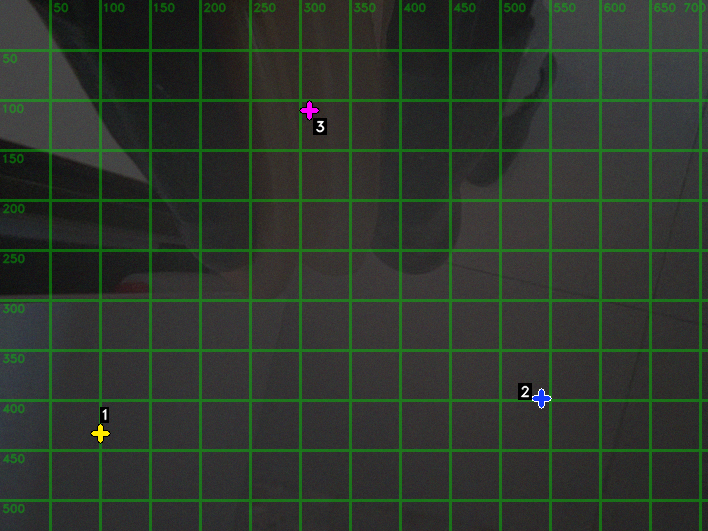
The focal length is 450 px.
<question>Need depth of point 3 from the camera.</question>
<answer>approx. 6.6 centimetres</answer>
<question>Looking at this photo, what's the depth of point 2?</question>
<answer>approx. 59.6 centimetres</answer>
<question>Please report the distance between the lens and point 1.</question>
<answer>approx. 38.1 centimetres</answer>
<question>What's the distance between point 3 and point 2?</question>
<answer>approx. 62.5 centimetres</answer>
